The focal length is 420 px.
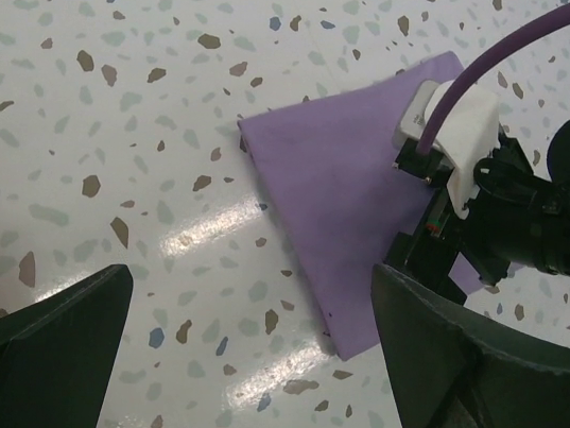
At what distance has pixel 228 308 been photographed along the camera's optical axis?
1.148 ft

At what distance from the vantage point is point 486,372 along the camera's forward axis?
0.073m

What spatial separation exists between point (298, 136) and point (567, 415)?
0.341 m

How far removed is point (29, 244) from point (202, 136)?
16.6cm

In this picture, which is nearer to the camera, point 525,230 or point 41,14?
point 525,230

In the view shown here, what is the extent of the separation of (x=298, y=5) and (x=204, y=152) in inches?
7.44

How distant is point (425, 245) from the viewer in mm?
274

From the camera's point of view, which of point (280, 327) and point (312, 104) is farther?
point (312, 104)

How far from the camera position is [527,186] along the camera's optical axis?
256 millimetres

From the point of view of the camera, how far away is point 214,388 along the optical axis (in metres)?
0.336

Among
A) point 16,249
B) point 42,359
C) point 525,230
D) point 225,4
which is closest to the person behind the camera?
point 42,359

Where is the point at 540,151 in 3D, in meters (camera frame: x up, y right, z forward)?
(0.072, 0.291, 0.475)

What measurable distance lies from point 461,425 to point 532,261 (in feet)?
0.699

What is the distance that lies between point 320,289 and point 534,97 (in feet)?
1.167

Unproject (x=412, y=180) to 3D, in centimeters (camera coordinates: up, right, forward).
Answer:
(3.4, 12.6, 41.4)

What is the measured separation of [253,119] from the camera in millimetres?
360

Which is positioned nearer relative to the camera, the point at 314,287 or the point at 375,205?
the point at 314,287

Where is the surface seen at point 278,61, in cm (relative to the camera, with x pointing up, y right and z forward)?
(15.0, -0.6, 40.3)

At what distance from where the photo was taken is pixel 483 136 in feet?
0.799

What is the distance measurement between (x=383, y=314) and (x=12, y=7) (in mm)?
397

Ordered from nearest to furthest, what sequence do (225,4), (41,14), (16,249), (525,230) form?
1. (525,230)
2. (16,249)
3. (41,14)
4. (225,4)

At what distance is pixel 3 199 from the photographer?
0.316m

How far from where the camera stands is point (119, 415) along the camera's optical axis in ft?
1.030
